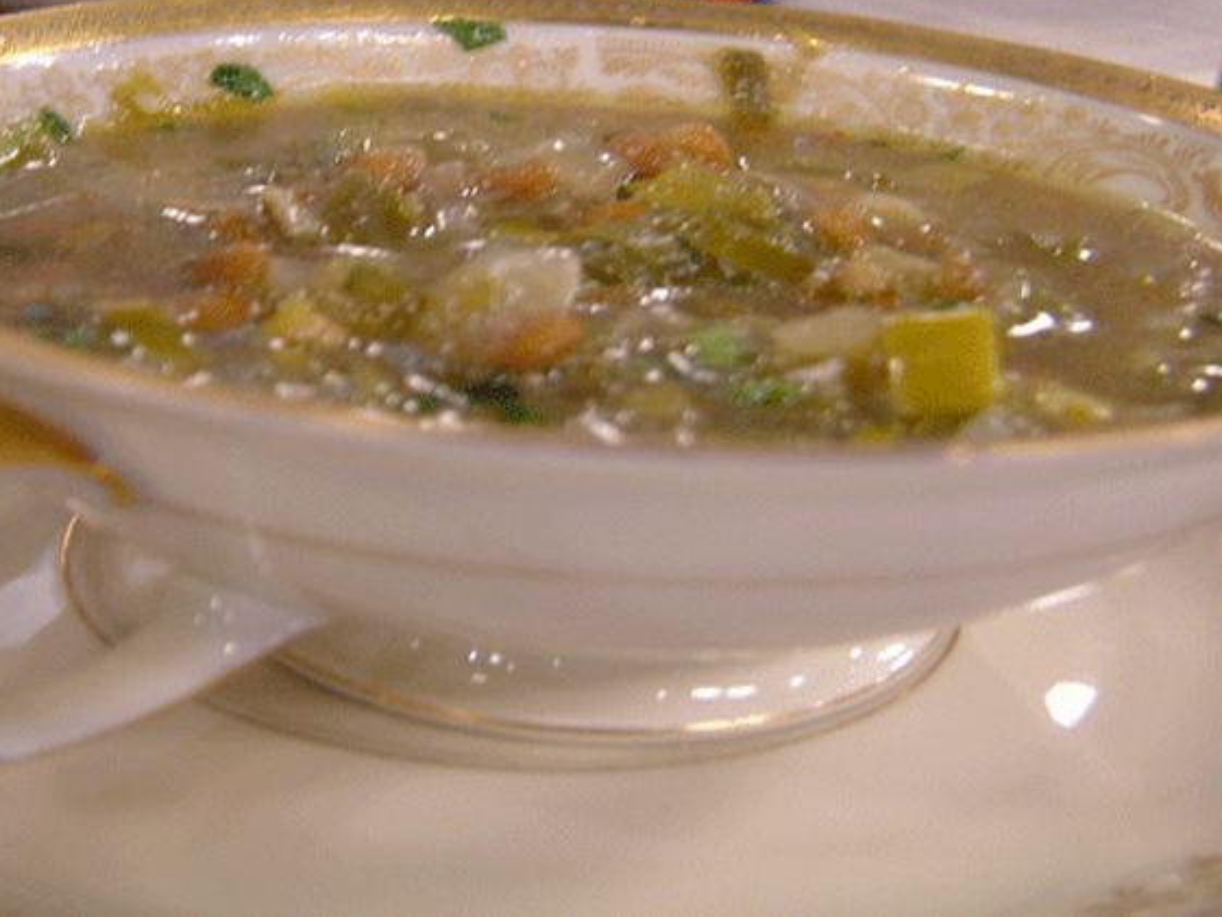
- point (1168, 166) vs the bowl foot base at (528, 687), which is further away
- Point (1168, 166) sits farther back.
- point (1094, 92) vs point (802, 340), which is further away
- Point (1094, 92) sits farther back.
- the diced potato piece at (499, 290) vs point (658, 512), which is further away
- The diced potato piece at (499, 290) sits farther back.
